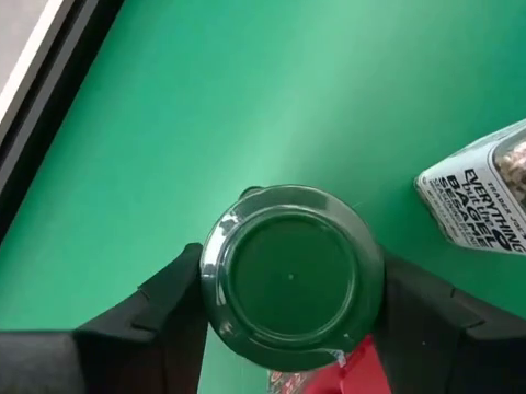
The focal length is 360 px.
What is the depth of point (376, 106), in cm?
19.3
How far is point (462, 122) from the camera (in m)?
0.187
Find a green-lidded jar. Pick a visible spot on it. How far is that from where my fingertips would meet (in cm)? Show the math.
Where the fingertips would meet: pixel (282, 262), depth ≈ 11.0 cm
Green-lidded jar: pixel (292, 262), depth ≈ 7.8 cm
Forward = object depth − fingertip depth = 7.8 − 11.0 = -3.2 cm
Right of the fingertips ≈ -0.1 cm
Down from the fingertips ≈ -0.5 cm
Straight-line distance = √(forward² + right² + down²) = √((-3.2)² + (-0.1)² + (-0.5)²) = 3.2 cm
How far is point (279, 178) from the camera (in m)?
0.195
